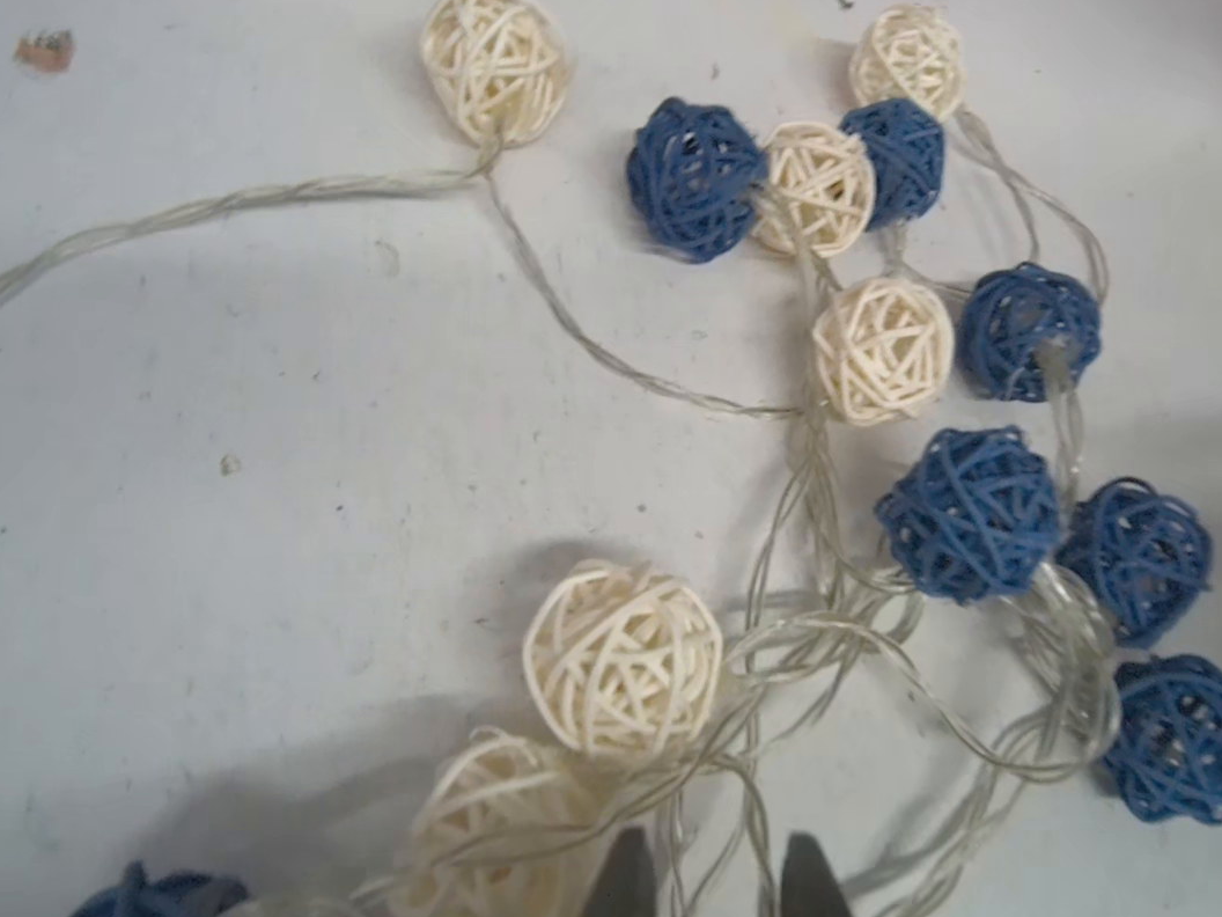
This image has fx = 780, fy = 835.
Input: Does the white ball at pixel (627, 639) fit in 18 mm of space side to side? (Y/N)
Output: N.
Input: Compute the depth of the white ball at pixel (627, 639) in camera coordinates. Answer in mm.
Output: Maybe 115 mm.
